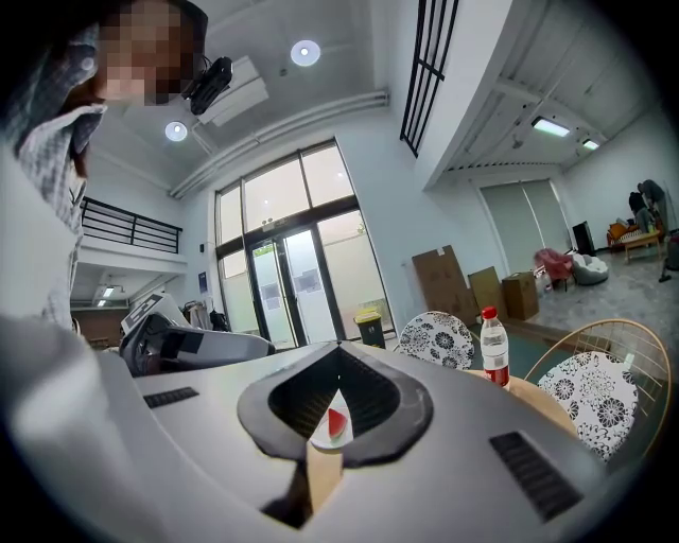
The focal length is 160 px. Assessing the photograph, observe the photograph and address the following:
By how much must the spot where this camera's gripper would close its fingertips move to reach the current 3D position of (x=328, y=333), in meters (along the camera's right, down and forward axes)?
(-0.185, 1.162, 2.620)

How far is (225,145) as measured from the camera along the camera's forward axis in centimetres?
263.0

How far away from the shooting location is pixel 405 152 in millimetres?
2460

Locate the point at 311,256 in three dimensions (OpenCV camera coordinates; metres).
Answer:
(-0.509, -0.170, 2.913)

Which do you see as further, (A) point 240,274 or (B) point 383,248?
(A) point 240,274

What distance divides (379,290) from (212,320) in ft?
10.343

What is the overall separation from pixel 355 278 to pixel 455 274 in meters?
1.558

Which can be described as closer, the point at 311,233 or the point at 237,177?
the point at 311,233

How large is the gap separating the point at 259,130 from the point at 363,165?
2286 millimetres

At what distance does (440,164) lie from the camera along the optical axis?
5.584 ft

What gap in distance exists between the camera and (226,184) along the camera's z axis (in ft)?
11.066

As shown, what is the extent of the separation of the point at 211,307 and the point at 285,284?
1585 millimetres

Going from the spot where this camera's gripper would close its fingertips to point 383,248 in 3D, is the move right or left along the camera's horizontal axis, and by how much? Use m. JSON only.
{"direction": "right", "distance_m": 0.687}

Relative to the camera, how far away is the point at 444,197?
7.459 feet

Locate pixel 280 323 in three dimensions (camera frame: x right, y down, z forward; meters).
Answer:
(-1.123, 1.127, 2.884)

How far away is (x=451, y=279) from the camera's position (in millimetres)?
1940

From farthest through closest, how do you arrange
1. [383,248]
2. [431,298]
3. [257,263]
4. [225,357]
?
[257,263] → [383,248] → [431,298] → [225,357]

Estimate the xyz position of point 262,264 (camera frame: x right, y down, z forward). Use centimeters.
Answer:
(-154.7, -1.5, 306.8)

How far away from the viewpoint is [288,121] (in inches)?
96.83

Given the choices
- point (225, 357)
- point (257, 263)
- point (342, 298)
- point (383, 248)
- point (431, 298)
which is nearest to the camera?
point (225, 357)

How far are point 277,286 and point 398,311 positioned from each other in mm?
2202

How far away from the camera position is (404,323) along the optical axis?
2.242 meters

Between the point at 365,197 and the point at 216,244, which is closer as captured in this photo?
the point at 365,197

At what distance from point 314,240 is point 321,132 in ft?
7.628

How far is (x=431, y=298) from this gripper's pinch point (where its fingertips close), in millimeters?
2278

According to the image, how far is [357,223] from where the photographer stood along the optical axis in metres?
2.855

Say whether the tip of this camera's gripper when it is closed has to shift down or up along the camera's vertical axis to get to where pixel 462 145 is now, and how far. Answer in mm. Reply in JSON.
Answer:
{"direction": "up", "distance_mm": 1700}
